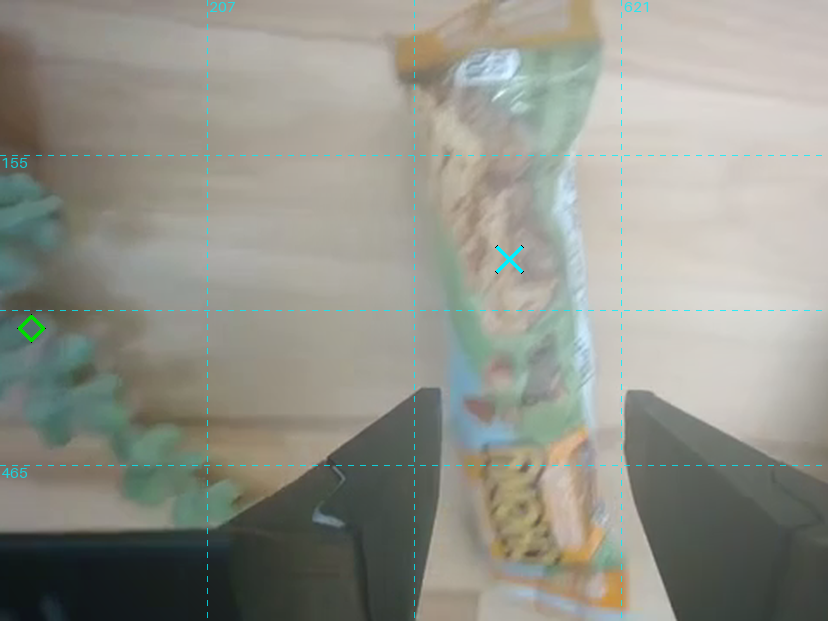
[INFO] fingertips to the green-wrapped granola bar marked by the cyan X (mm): 5 left; 30 up; 4 forward
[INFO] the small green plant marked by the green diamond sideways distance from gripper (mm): 103 left
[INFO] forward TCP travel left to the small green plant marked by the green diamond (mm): 9
